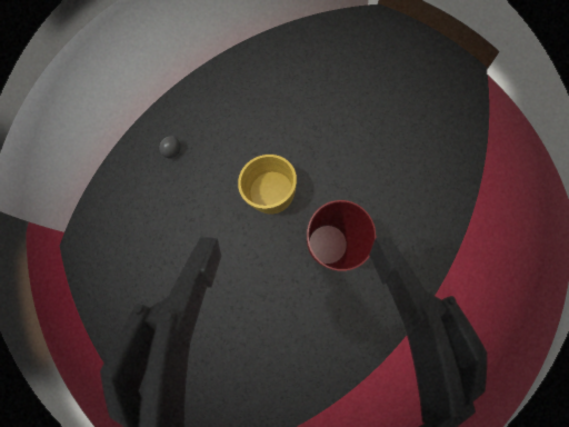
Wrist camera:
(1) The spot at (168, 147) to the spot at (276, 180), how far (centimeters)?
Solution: 19.4
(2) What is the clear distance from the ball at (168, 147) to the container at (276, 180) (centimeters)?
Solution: 15.0
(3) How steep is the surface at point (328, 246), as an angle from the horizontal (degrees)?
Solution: 0
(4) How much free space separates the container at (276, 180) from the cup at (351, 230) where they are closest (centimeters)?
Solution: 4.0
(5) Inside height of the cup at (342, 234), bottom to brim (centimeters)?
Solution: 8.9
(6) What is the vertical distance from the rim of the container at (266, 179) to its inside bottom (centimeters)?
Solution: 3.6
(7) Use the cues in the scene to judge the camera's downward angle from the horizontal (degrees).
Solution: 75
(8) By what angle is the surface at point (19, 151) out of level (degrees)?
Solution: 90
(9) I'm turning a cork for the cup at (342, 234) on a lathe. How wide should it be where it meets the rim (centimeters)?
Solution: 5.7
